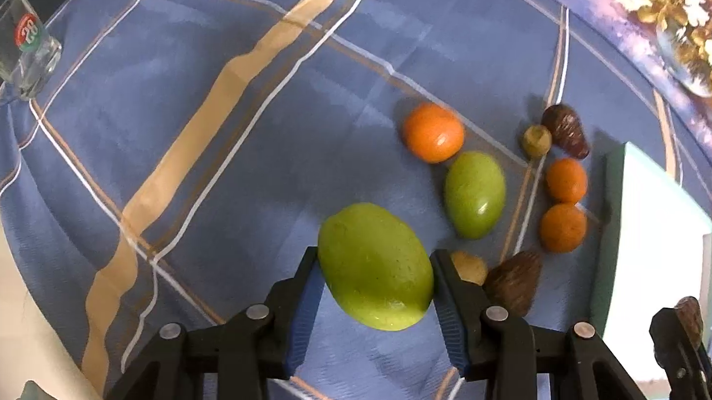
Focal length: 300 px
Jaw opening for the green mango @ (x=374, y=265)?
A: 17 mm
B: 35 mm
B
